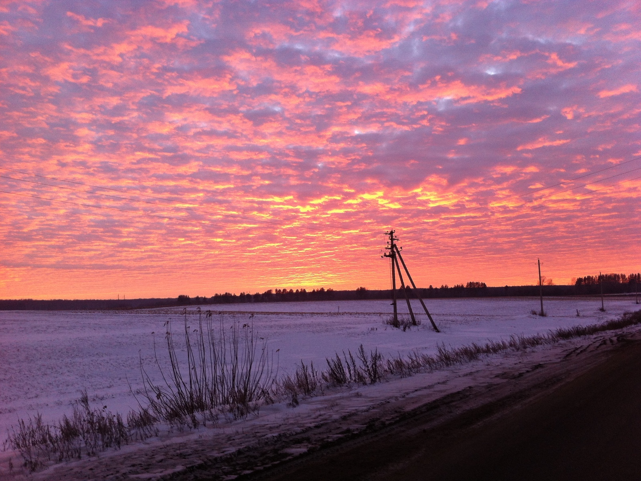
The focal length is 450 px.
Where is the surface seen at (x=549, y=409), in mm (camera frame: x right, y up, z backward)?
(3626, -2692, -7153)

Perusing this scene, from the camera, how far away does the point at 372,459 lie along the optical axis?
5.09m

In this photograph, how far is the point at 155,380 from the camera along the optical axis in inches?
832

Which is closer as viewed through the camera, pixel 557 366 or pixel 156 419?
pixel 156 419

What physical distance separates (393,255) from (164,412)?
107 ft

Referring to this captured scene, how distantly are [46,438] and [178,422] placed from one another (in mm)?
2157

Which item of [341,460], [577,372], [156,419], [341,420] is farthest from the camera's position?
[577,372]

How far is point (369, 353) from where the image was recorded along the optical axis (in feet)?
86.8

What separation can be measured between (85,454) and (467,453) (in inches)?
202

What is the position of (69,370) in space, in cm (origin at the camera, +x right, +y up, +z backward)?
(-1357, -701, -2437)

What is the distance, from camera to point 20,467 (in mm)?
5867

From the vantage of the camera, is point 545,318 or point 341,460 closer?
point 341,460

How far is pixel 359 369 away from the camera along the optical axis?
1546 centimetres

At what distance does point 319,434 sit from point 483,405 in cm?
313

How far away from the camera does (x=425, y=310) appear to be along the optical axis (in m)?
38.2

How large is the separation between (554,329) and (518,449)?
122ft

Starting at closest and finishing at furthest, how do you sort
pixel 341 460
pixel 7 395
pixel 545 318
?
pixel 341 460 → pixel 7 395 → pixel 545 318

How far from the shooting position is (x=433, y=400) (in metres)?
8.23

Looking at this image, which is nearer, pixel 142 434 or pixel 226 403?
pixel 142 434

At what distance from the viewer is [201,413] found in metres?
8.95

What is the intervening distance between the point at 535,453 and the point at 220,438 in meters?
4.11

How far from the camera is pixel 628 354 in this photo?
1455 cm

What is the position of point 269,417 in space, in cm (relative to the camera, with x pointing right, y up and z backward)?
(-88, -307, -784)
